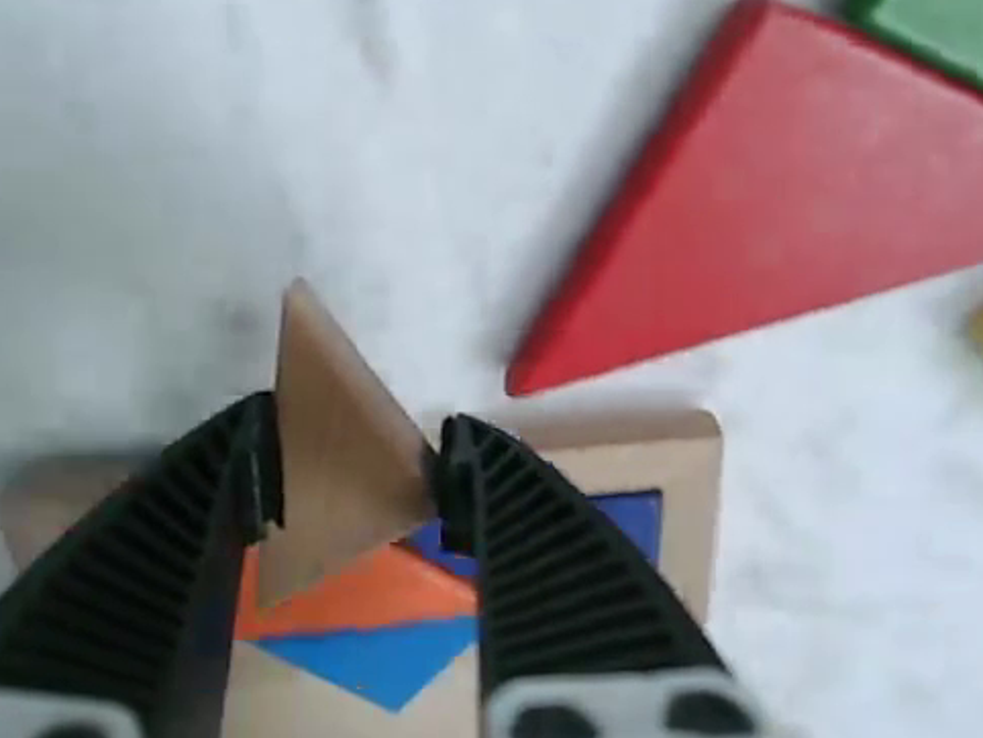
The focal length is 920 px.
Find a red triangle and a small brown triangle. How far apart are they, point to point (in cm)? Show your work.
Red triangle: pixel (816, 174), depth ≈ 12.4 cm
Small brown triangle: pixel (349, 445), depth ≈ 12.1 cm
Difference across the image ≈ 7.2 cm
Depth difference = 12.4 - 12.1 = 0.3 cm
Straight-line distance = √(difference across the image² + depth difference²) = √(7.2² + 0.3²) = 7.2 cm
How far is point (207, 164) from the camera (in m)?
0.13
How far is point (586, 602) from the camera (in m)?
0.09
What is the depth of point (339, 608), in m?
0.16
